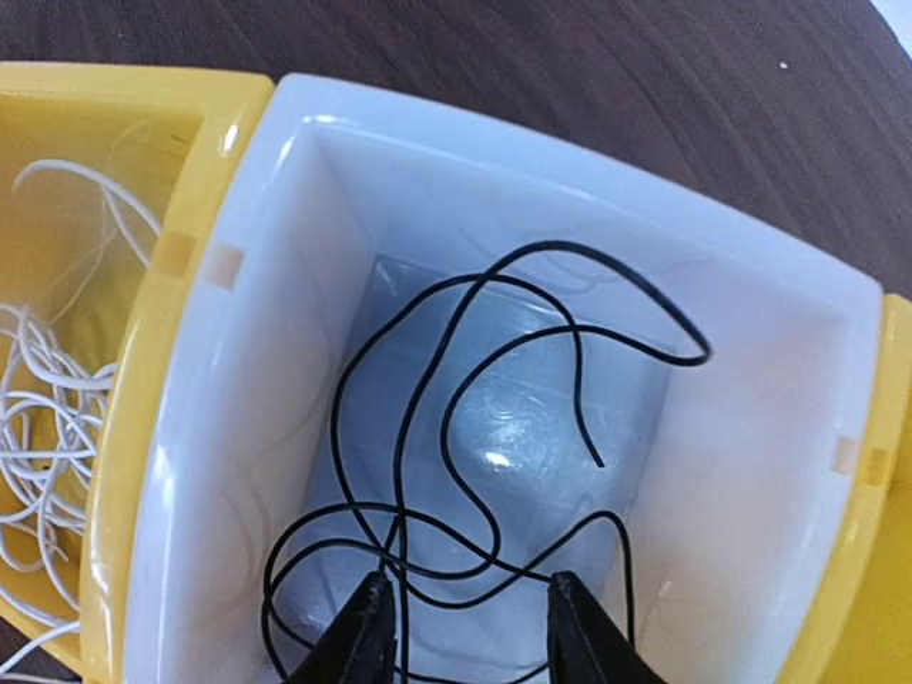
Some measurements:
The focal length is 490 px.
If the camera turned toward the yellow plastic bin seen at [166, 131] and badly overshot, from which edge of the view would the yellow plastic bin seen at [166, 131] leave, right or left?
right

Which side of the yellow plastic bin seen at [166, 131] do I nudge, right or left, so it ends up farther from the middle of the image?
right

